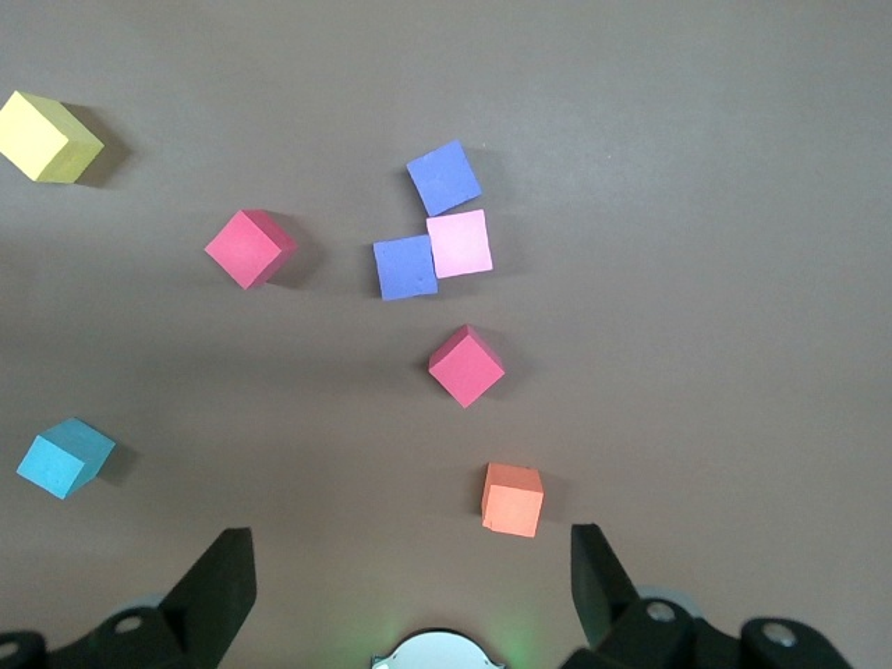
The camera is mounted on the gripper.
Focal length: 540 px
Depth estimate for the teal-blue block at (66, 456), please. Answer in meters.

Close to 0.610 m.

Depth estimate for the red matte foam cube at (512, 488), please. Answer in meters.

Close to 0.619 m.

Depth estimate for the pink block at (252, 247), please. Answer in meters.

Close to 0.555 m.

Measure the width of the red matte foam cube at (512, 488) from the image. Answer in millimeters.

Close to 66 mm.

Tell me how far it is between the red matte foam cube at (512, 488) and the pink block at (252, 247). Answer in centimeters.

That's roughly 38.8 cm.

